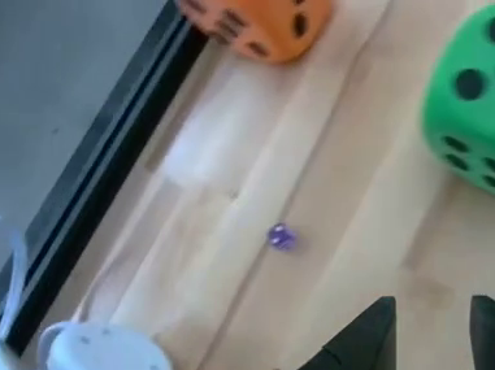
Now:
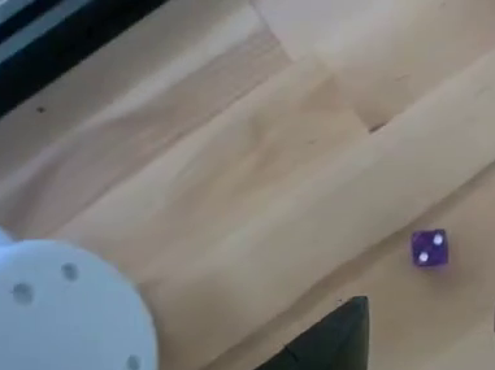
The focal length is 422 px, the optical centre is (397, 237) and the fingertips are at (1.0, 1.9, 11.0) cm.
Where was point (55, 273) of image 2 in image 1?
[100, 334]
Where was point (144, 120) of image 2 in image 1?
[128, 254]
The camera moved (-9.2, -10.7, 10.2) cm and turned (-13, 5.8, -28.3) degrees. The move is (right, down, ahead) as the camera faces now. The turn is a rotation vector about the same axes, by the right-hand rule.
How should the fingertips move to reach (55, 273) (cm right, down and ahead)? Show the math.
Same point in image 1: (100, 334)
Lens distortion: small
Corrected for the turn = (100, 334) rotated by (13, -5.8, 28.3) degrees = (40, 67)
Disparity in y = 67 − 273 = -206 px
Pixels from centre = 67 − 237 = -170 px
Depth = (focal length × move down − pixels from centre × move ahead) / disparity = (422 × (-10.7) − (-170) × 10.2) / (-206) = (-4515.4 − (-1734)) / (-206) = -2781.4 / (-206) = 13.5 cm
Right of the camera ≈ -11.1 cm
Down from the camera ≈ 1.2 cm
From the fingertips = (right, down, depth) − fingertips = (-11.1, 1.2, 13.5) − (1.0, 1.9, 11.0) = (-12.1, -0.7, 2.5) cm
If I closed now, would that point be between the fingertips? no
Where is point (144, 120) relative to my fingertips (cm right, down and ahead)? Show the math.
Same point in image 1: (128, 254)
Lens distortion: small
Corrected for the turn = (128, 254) rotated by (13, -5.8, 28.3) degrees = (101, -1)
Disparity in y = -1 − 120 = -121 px
Pixels from centre = -1 − 237 = -238 px
Depth = (focal length × move down − pixels from centre × move ahead) / disparity = (422 × (-10.7) − (-238) × 10.2) / (-121) = (-4515.4 − (-2427.6)) / (-121) = -2087.8 / (-121) = 17.3 cm
Right of the camera ≈ -10.5 cm
Down from the camera ≈ -4.9 cm
From the fingertips = (right, down, depth) − fingertips = (-10.5, -4.9, 17.3) − (1.0, 1.9, 11.0) = (-11.5, -6.8, 6.3) cm
If I closed now, would that point be between the fingertips? no
